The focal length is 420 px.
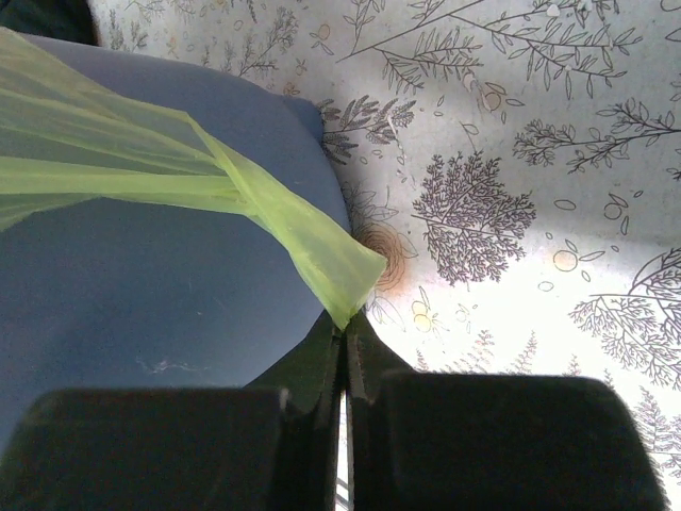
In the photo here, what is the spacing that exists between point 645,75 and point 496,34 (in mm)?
57

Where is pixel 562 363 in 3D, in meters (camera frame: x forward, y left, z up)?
(0.177, -0.095, -0.044)

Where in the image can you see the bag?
[319, 261]

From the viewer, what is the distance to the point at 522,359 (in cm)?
18.9

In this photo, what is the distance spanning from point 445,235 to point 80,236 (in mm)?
152

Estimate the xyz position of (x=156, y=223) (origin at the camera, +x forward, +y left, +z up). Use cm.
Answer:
(12.1, 5.5, 1.1)

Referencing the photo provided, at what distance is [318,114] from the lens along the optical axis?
0.772 feet

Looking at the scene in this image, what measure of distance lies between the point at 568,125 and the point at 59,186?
0.170m

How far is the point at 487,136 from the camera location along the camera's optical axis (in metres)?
0.177

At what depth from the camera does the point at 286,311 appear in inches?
6.27

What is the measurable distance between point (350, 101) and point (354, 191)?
48 mm

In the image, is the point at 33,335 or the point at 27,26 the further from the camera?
the point at 27,26

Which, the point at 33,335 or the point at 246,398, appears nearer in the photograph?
the point at 246,398

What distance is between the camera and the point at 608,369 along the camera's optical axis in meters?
0.165

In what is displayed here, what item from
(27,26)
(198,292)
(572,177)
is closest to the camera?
(198,292)

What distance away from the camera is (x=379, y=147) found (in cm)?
21.6

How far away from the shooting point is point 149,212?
4.74 inches

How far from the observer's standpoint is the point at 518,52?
16.2 centimetres
